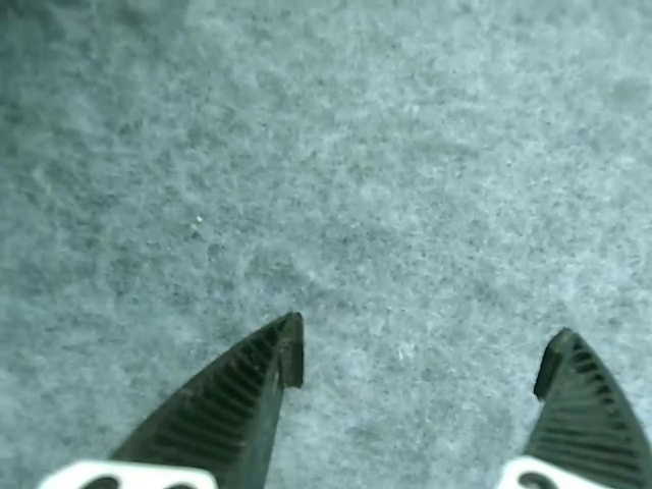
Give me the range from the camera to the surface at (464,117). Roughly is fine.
~135 millimeters
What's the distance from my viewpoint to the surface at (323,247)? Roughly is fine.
~131 millimeters
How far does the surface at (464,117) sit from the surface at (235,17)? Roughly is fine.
~71 millimeters
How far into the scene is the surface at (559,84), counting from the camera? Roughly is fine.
~138 millimeters
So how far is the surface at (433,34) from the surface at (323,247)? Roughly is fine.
~70 millimeters
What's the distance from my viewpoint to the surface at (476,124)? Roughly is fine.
~136 millimeters
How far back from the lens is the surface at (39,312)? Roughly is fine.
~124 millimeters
